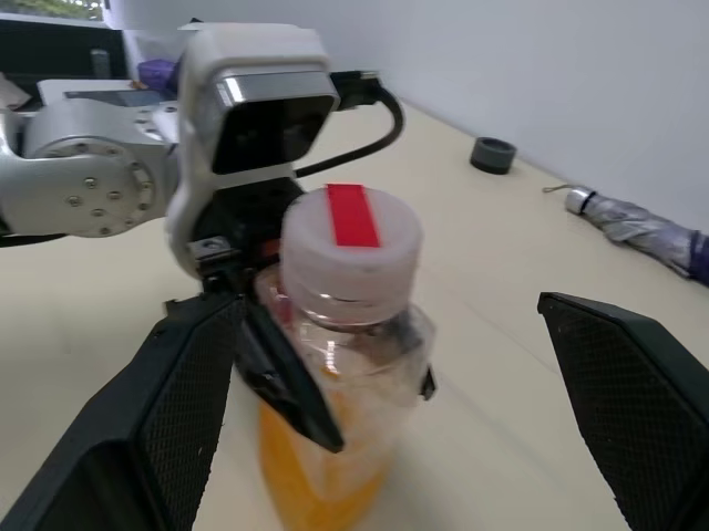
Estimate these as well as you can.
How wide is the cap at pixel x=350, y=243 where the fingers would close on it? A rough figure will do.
4 cm
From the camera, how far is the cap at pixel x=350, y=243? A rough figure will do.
12 cm
